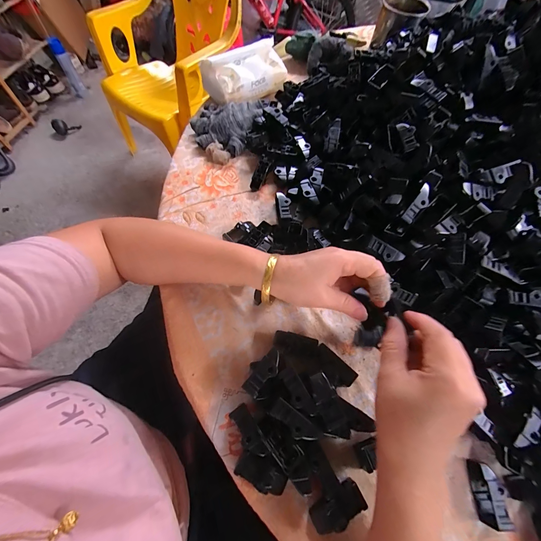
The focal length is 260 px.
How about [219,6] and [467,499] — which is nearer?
[467,499]

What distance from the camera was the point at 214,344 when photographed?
29.7cm

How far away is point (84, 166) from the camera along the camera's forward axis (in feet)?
4.239

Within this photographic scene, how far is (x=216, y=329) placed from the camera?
1.000 feet

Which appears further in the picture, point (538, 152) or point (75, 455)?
point (538, 152)

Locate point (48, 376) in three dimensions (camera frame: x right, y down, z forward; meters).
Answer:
(-0.203, 0.096, 0.235)

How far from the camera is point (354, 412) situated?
25.7 centimetres

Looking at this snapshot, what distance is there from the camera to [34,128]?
133.1 centimetres

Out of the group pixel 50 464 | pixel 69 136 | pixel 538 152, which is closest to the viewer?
pixel 50 464

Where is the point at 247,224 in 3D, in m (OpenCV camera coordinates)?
(-0.032, -0.063, 0.352)

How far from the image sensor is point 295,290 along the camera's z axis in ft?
0.810

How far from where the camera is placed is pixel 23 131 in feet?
4.245

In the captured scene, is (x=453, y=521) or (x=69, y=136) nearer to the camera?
(x=453, y=521)

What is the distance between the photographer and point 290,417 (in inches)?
9.21

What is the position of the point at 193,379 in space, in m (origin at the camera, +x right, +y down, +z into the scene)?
(-0.084, 0.119, 0.280)

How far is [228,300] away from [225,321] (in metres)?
0.026

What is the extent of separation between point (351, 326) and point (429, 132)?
26.6 cm

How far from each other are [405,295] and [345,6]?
7.265 feet

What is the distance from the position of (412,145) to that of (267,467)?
0.396m

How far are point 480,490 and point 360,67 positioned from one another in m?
0.550

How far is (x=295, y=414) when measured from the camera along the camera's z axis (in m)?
0.235

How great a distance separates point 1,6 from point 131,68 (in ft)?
1.748

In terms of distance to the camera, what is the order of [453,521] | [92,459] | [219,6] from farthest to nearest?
1. [219,6]
2. [453,521]
3. [92,459]
